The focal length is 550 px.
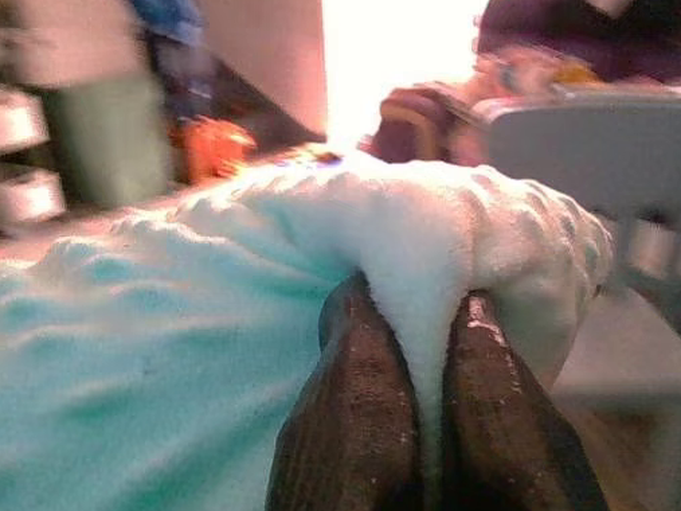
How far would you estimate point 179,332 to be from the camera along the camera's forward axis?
0.349 ft

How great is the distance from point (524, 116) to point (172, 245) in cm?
91.1

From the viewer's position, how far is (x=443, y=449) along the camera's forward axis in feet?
0.213

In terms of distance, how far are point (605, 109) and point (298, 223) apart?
0.959 m

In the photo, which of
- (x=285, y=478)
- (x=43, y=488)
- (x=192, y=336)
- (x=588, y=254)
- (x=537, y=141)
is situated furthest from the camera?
(x=537, y=141)

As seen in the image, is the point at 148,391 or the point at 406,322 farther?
the point at 148,391

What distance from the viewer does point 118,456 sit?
0.288 feet

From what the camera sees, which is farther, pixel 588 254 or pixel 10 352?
pixel 588 254

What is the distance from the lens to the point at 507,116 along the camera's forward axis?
93.8cm

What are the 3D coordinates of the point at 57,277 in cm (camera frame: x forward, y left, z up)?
(13.1, 6.7, -0.5)

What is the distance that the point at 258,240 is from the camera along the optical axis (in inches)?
4.93

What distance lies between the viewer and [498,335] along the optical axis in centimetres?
7.2

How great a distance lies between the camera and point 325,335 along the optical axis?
0.287 ft

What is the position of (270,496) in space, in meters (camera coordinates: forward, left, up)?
(0.061, 0.008, -0.027)

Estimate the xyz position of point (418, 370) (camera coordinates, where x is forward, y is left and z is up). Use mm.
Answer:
(71, -10, -15)

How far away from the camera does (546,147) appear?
949 mm

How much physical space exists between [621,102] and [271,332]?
996mm

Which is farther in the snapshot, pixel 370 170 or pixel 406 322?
pixel 370 170

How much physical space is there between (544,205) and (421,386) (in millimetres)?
78

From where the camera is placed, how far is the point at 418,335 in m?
0.073

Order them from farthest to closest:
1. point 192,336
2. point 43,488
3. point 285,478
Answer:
point 192,336 → point 43,488 → point 285,478

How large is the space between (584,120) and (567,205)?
35.22 inches
